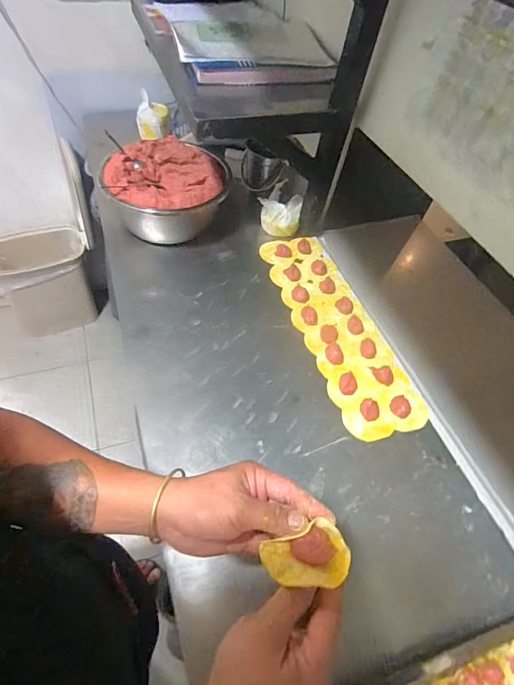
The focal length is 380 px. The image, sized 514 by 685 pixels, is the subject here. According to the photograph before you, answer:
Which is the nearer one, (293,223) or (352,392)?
(352,392)

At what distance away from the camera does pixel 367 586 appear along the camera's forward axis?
0.531 meters

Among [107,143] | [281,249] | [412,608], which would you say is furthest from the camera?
[107,143]

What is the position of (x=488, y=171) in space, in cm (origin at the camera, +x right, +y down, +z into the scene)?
(31.2, -23.4, 54.4)

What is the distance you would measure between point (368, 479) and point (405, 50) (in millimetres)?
671

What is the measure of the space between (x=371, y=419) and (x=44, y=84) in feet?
3.951

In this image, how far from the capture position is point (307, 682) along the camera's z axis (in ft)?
0.992

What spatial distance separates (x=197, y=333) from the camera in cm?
72.8

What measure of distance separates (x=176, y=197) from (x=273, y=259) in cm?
24.9

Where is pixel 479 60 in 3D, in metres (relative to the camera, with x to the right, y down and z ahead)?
(0.291, -0.374, 0.521)

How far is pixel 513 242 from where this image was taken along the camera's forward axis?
1.739 feet

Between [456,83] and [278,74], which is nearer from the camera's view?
[456,83]

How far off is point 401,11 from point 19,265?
4.370 ft

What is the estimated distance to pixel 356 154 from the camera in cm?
78.6

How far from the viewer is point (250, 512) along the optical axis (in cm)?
33.9

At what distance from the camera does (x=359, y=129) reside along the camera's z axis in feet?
2.410

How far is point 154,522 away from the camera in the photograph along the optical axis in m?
0.348

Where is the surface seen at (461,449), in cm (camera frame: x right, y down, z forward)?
(34.7, 18.4, 69.9)

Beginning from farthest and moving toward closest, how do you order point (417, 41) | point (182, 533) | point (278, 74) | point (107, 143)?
point (107, 143), point (278, 74), point (417, 41), point (182, 533)

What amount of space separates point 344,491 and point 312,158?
2.075ft

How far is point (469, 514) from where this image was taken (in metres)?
0.612

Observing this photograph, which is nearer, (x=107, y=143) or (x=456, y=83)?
(x=456, y=83)

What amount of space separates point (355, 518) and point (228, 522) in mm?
313
